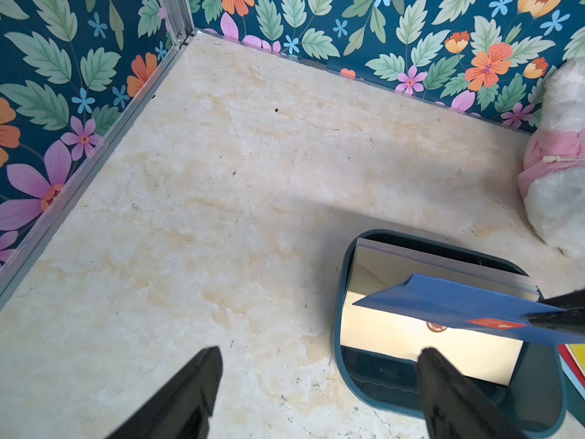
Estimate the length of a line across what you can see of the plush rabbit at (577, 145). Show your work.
Physical span ≈ 31.0 cm
Opposite edges: (575, 58), (581, 256)
Apparent span = √((581 - 575)² + (256 - 58)²) = 198 px
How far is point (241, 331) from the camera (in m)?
0.28
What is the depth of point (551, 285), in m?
0.38
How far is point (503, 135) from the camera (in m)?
0.51
